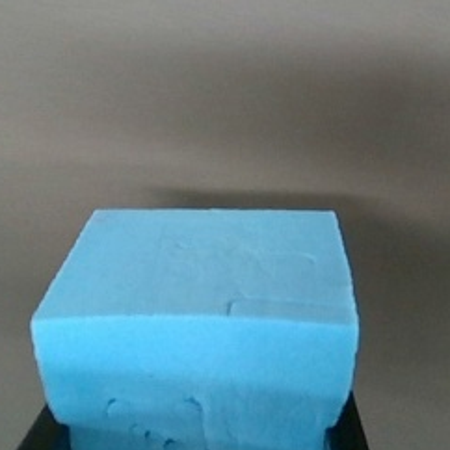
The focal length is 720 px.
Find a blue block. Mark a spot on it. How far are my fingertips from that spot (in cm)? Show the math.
Where the fingertips would meet: at (202, 425), depth: about 16.4 cm
Blue block: at (194, 331), depth: about 13.5 cm
Ahead = object depth - fingertip depth = 13.5 - 16.4 = -2.9 cm
Right of the fingertips: about 0.0 cm
Down from the fingertips: about -2.9 cm
Total distance = sqrt(ahead^2 + right^2 + down^2) = sqrt((-2.9)^2 + 0.0^2 + (-2.9)^2) = 4.1 cm
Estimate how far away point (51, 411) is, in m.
0.143
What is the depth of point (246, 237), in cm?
17.0
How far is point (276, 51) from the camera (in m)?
0.219
